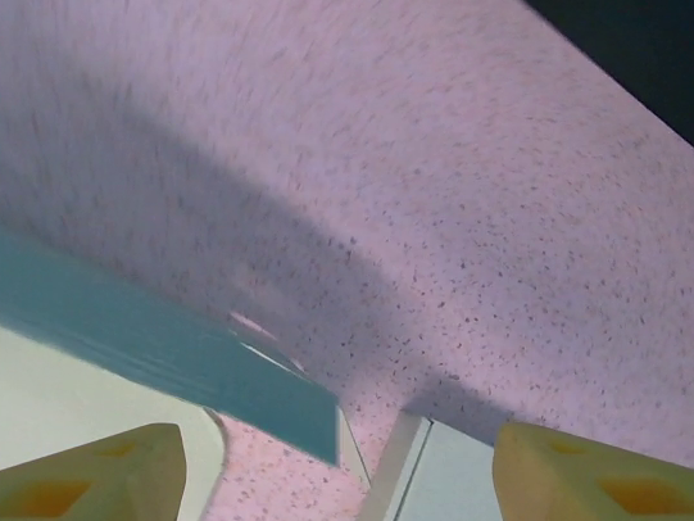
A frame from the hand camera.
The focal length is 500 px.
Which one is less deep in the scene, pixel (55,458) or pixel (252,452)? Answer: pixel (55,458)
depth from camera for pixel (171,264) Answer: about 11.6 in
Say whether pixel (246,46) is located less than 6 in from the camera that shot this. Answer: no
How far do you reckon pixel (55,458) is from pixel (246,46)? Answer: about 12.4 in
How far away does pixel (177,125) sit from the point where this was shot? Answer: about 12.3 in
